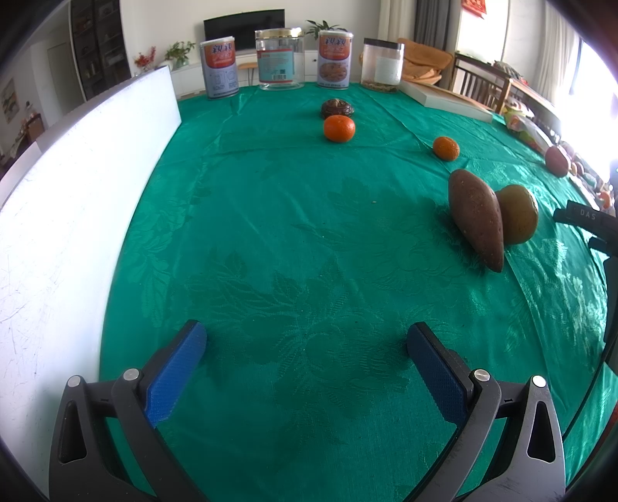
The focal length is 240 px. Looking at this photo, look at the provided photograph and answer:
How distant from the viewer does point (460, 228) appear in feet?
0.48

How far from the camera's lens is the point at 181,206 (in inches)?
6.57

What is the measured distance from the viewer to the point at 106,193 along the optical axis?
124 millimetres

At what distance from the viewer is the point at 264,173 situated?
189 millimetres

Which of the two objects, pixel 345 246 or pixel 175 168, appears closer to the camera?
pixel 345 246

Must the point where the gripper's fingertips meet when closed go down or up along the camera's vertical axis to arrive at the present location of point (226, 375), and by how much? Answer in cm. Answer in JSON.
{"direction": "down", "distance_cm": 2.2}

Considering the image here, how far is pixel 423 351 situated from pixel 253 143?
0.761 ft

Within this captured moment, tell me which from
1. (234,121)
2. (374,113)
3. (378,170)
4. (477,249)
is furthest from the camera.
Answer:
(374,113)

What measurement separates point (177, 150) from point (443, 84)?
2616 mm

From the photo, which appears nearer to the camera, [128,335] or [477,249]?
[128,335]

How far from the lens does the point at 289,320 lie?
0.12m

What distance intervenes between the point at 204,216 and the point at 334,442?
0.16 metres

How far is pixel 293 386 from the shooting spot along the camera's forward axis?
97 millimetres

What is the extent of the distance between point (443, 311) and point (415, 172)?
0.14 metres

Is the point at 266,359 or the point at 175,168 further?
the point at 175,168

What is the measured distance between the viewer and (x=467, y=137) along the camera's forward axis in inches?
10.75

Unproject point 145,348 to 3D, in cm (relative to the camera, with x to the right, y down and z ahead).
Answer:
(-8.8, 5.1, 10.2)

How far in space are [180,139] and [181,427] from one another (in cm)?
30.0

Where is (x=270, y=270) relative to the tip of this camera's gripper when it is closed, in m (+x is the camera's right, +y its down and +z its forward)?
(-0.020, -0.026, 0.003)

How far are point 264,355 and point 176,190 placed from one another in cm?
15.8

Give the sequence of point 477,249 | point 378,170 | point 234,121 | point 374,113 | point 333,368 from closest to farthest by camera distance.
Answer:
1. point 333,368
2. point 477,249
3. point 378,170
4. point 234,121
5. point 374,113

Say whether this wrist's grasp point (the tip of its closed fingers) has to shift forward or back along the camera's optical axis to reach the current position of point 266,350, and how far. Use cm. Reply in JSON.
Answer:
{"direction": "back", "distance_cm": 2.4}

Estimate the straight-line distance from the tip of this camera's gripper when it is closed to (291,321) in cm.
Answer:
1.7

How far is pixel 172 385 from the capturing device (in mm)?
70

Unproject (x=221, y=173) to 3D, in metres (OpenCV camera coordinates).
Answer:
(-0.074, -0.071, 0.190)

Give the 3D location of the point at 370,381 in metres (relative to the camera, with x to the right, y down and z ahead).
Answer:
(0.030, 0.059, 0.097)

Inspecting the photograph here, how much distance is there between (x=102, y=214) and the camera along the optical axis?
120mm
